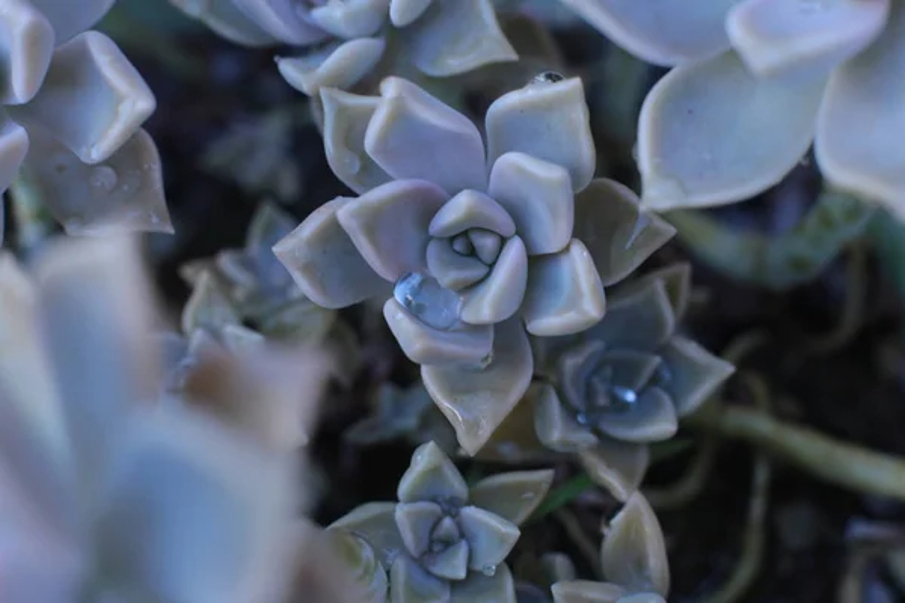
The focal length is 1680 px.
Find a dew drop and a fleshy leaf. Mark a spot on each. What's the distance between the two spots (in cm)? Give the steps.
Dew drop: at (429, 300), depth ≈ 26.1 cm
Fleshy leaf: at (112, 332), depth ≈ 21.0 cm
Gap in the image plane ≈ 3.9 cm
Depth gap = 26.1 - 21.0 = 5.1 cm
Distance = √(gap in the image plane² + depth gap²) = √(3.9² + 5.1²) = 6.4 cm
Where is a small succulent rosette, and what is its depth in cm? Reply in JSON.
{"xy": [471, 234], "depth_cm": 26.1}
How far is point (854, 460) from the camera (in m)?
0.308
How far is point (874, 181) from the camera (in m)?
0.234
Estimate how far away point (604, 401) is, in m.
0.283
